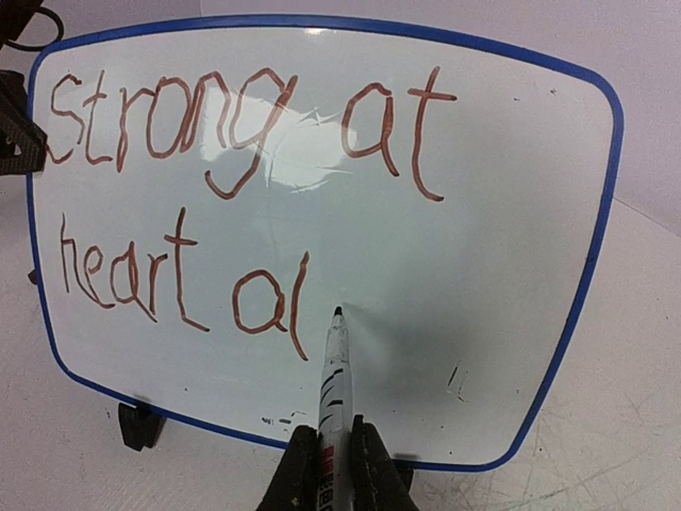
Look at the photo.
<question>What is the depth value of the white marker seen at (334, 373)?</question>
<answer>11.4 centimetres</answer>
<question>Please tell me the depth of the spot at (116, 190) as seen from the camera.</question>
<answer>15.4 centimetres</answer>
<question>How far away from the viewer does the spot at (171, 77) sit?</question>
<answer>13.4 centimetres</answer>
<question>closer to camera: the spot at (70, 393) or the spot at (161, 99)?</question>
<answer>the spot at (161, 99)</answer>
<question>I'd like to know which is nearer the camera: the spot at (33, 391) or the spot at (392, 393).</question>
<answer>the spot at (392, 393)</answer>
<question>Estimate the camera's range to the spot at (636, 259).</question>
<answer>32.4 centimetres</answer>
